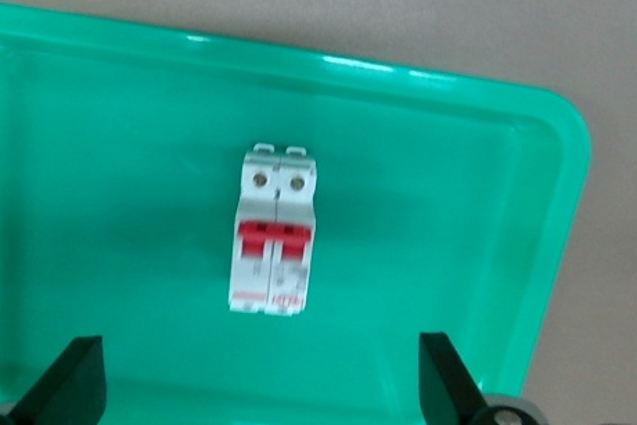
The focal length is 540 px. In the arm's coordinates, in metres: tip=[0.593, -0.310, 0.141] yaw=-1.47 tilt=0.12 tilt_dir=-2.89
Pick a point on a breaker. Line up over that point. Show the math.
Breaker: at (274, 230)
Where the gripper would land: (267, 248)
Offset right in the image: about 0.004 m
Offset up in the image: about 0.008 m
Image right, in the arm's axes = (cos(yaw), sin(yaw)) = (cos(-1.47), sin(-1.47)) = (0.101, -0.995)
Image up, in the arm's axes = (-sin(yaw), cos(yaw)) = (0.995, 0.101)
Move = offset right * image right + offset up * image up = 0.004 * (0.101, -0.995) + 0.008 * (0.995, 0.101) = (0.008, -0.003) m
New position = tip + move = (0.593, -0.310) + (0.008, -0.003) = (0.601, -0.313) m
Length of the move = sqrt(0.008^2 + (-0.003)^2) = 0.009 m
Lined up before the move (within 0.02 m)? 0.009 < 0.02, so yes
